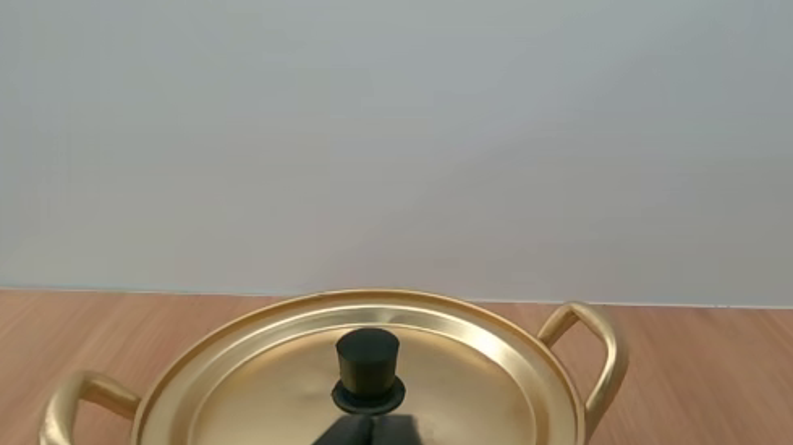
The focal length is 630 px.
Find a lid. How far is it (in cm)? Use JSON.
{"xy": [241, 405], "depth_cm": 24.9}
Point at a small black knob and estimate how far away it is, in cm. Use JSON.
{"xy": [371, 389], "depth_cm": 23.2}
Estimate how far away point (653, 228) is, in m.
0.425
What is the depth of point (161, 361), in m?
0.376
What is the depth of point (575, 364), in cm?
38.6
